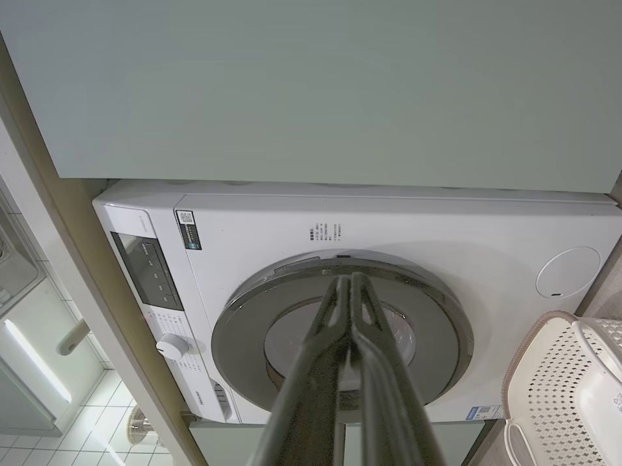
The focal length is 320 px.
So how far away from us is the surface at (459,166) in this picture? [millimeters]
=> ~405 mm.
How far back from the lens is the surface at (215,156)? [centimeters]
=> ~42.4 cm.
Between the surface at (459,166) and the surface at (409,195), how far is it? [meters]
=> ~0.082 m.
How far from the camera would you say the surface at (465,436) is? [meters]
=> ~0.807 m.
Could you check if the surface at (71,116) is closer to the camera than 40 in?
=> Yes.
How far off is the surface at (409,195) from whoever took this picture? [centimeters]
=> ~45.4 cm.
